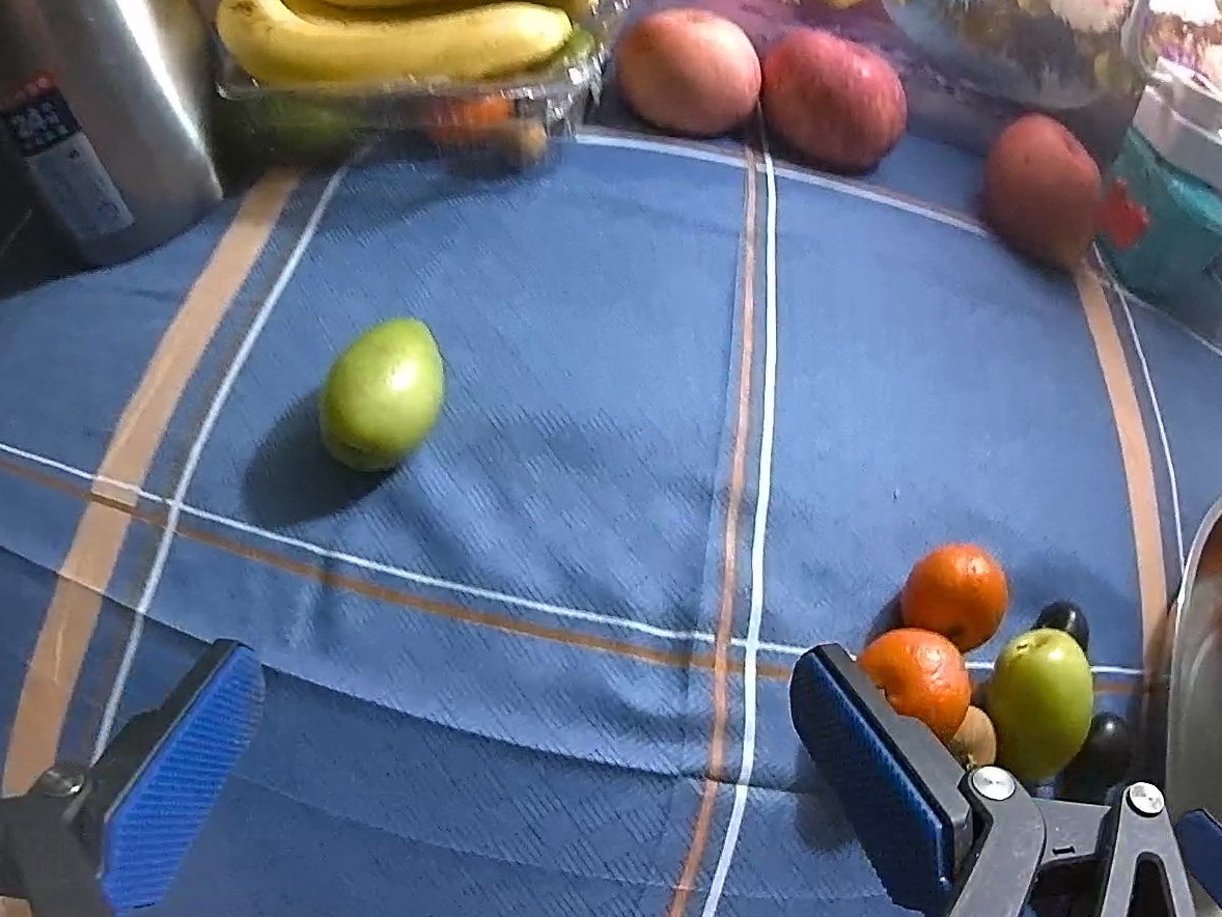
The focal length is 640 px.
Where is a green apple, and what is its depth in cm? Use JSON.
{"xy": [381, 394], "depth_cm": 18.9}
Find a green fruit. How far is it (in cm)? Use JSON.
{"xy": [1037, 703], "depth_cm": 13.4}
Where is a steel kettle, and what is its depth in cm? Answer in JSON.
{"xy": [75, 38], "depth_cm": 17.0}
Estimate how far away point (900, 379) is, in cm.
22.1
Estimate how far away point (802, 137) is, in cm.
26.9
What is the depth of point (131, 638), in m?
0.186
